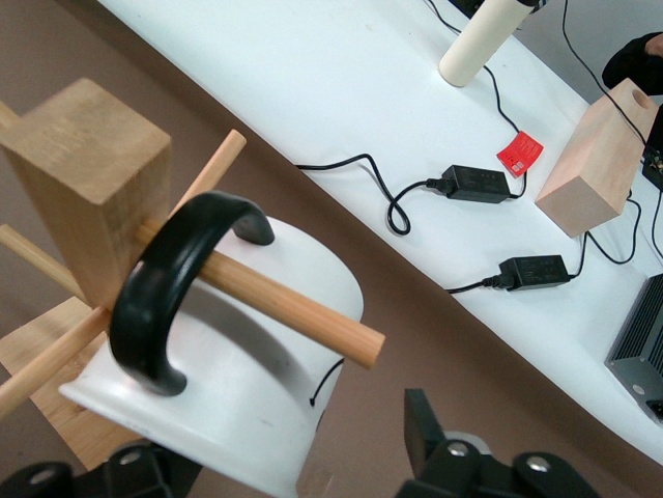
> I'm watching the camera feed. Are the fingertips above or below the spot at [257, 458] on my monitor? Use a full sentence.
The fingertips appear above the spot at [257, 458] in the photo.
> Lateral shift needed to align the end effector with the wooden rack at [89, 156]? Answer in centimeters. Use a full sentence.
For the fingers to line up with the wooden rack, the hand should shift 4.5 cm left.
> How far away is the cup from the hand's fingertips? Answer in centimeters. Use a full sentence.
Right now, the cup is 5.4 cm from the gripper tips.
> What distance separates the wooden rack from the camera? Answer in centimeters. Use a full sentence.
Relative to the camera, the wooden rack sits at a depth of 9.0 cm.
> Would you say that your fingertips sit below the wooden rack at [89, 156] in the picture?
Yes.
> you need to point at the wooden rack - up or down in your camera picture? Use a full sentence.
Pointing the TCP at the wooden rack means moving it in the image up.
